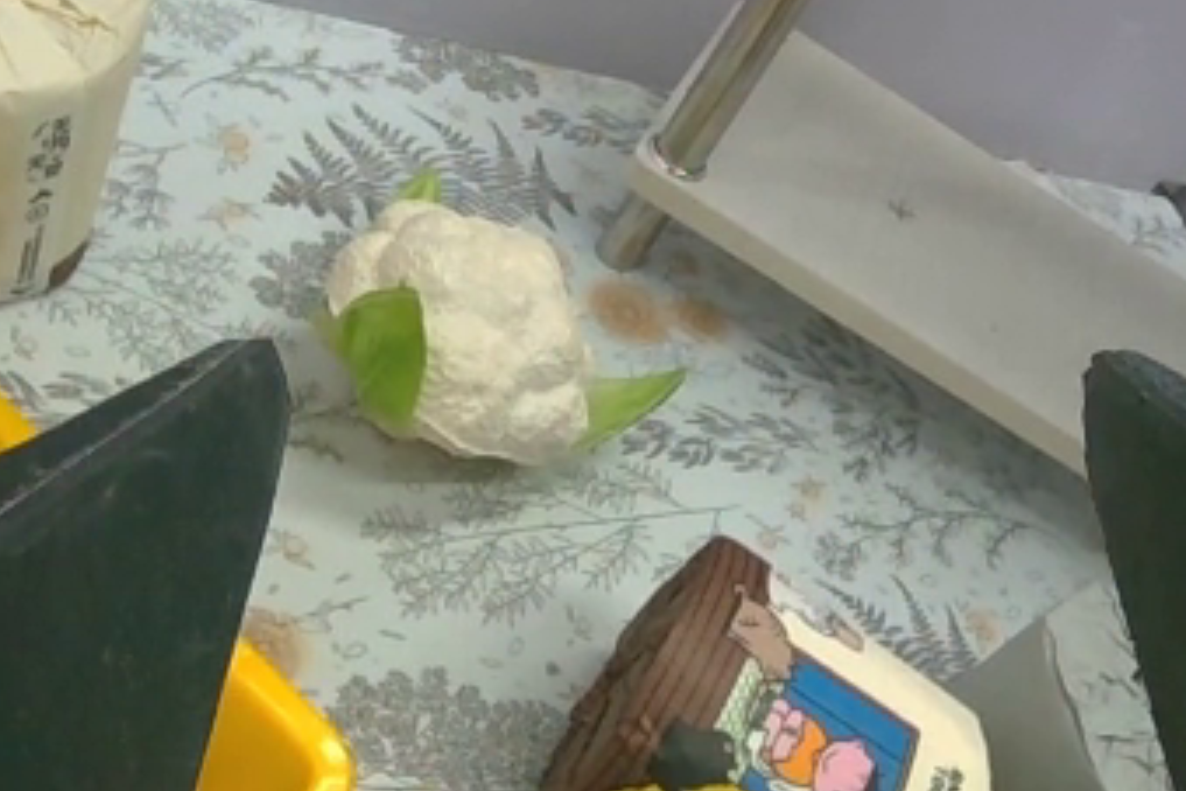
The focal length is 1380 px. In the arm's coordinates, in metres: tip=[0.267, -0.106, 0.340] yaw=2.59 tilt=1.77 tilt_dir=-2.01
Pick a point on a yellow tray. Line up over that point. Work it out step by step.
Yellow tray: pixel (281, 771)
Where the gripper would land: below the picture
Gap right in the picture ≈ 0.013 m
Gap up in the picture ≈ 0.095 m
Picture right, in the arm's axes = (cos(yaw), sin(yaw)) = (cos(2.59), sin(2.59)) = (-0.852, 0.524)
Picture up, in the arm's axes = (-sin(yaw), cos(yaw)) = (-0.524, -0.852)
Move = gap right · picture right + gap up · picture up = 0.013 · (-0.852, 0.524) + 0.095 · (-0.524, -0.852) = (-0.061, -0.074) m
Goal = tip + move = (0.267, -0.106) + (-0.061, -0.074) = (0.206, -0.180) m
Distance to move = √((-0.061)² + (-0.074)²) = 0.096 m
Lined up before the move (within 0.02 m)? 0.096 ≥ 0.02, so no
